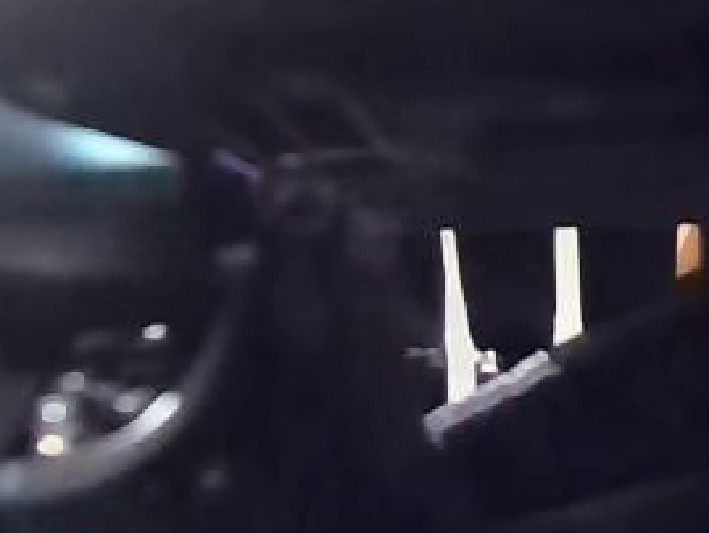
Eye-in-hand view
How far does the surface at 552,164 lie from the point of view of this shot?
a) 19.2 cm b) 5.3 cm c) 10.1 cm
b
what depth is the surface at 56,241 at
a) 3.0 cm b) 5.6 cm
b
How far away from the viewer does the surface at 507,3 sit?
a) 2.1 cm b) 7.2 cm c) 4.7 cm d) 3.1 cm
c
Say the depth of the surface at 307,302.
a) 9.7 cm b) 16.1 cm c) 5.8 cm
c
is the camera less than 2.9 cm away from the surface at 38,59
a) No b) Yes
a
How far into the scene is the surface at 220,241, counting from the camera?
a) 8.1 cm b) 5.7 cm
b
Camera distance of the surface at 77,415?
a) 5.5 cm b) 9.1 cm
a
